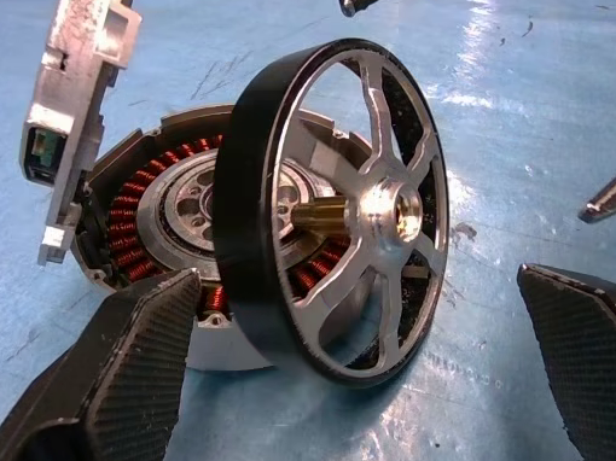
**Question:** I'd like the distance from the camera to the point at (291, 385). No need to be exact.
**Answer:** about 0.13 meters

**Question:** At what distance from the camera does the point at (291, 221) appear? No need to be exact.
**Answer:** about 0.13 meters

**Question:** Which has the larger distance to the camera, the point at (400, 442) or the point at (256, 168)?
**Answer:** the point at (400, 442)

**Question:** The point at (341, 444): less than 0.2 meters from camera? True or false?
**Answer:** true

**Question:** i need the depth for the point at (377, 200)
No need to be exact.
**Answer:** about 0.12 meters

